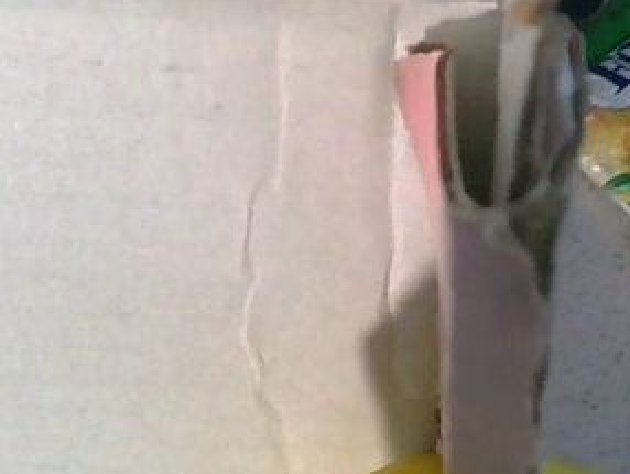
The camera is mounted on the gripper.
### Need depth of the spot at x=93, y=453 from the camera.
12.0 cm

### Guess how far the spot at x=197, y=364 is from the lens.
11.8 cm

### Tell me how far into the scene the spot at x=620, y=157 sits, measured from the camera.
33.4 cm

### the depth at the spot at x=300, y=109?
11.0 cm

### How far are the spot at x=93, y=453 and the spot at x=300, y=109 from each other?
5.2 cm

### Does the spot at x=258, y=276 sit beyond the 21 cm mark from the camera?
no

